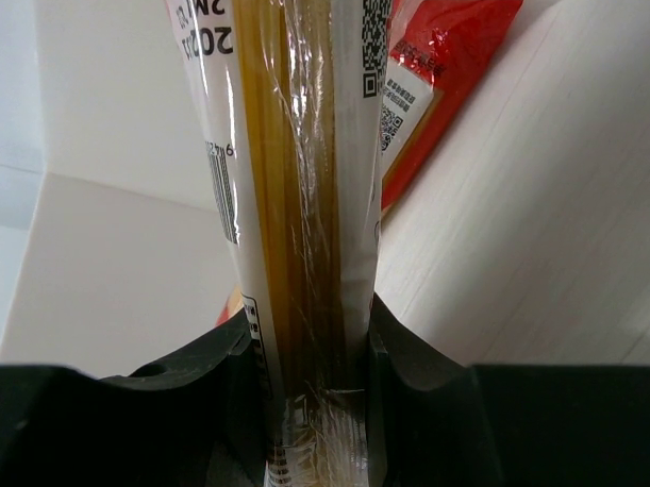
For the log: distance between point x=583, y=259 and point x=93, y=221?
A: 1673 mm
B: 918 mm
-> B
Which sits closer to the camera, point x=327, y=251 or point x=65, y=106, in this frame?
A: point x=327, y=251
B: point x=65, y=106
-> A
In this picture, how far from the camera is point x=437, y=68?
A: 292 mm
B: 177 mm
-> B
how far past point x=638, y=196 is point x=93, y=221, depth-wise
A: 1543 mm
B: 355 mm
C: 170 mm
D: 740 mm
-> D
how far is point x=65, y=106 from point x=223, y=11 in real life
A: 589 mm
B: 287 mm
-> A
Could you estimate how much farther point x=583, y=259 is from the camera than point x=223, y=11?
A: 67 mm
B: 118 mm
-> A
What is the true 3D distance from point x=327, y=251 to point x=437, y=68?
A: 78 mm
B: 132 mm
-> B
